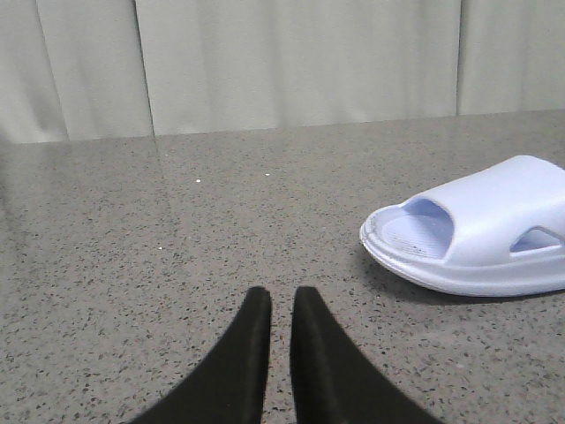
When point (397,318) and point (441,410) are compared by distance to the camera, the closer is point (441,410).
Point (237,38) appears at a camera distance of 22.8 inches.
Between point (393,390) and point (199,246), the nearer to the camera turns out to be point (393,390).
The vector from point (199,246) to point (397,318) has a length of 6.1 inches.
Judging by eye, point (50,149) is 23.3 inches from the camera.
The distance of point (441,410) from point (393,390) is about 5.5 inches.
